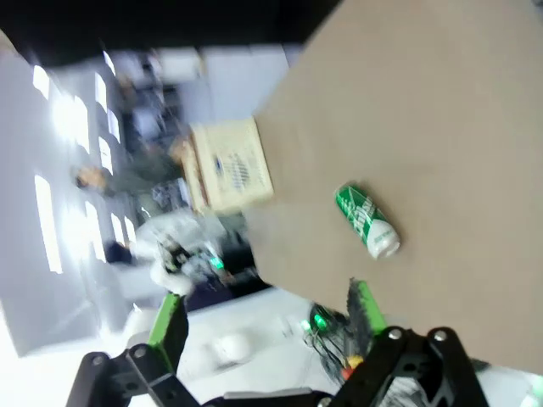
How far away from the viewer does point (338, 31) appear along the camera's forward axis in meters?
0.456

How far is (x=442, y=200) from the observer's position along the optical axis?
357 mm

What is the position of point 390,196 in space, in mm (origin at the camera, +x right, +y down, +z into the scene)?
(187, -20, 452)

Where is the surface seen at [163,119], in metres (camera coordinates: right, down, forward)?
(-1.949, -1.617, 5.117)

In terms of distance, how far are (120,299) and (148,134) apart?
2982 millimetres

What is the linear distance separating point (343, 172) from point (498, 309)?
0.364 metres

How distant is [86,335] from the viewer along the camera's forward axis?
10.026ft

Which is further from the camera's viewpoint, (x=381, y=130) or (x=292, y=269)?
(x=292, y=269)

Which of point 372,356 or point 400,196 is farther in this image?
point 400,196

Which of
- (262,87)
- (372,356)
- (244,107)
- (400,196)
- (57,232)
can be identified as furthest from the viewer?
(57,232)

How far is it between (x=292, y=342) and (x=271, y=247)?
37.6 cm

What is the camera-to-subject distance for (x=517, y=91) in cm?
21.8

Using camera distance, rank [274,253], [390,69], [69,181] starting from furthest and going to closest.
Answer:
[69,181] → [274,253] → [390,69]

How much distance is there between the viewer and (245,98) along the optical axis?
2.542 m

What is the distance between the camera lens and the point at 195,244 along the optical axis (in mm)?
2019

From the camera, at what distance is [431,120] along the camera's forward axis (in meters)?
0.342

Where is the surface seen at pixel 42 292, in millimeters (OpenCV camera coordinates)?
(-2197, 798, 2272)

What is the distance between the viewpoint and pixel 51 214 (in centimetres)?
293.5

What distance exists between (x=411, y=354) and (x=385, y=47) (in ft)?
1.376

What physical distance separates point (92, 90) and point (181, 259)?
474.0 centimetres

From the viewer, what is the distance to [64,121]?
12.376 ft

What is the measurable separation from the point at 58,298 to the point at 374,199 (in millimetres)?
3366

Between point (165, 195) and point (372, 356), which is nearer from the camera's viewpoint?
point (372, 356)
